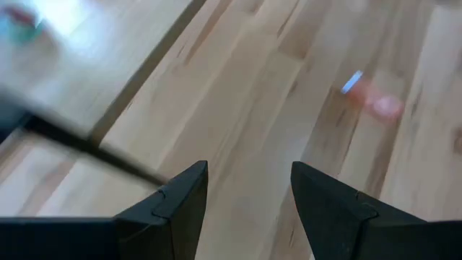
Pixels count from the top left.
Operator: What is the Euclidean distance from the gripper fingertips to the pink-orange bottle at [382, 105], in cm? A rough figure will do. Number only.
Robot: 23
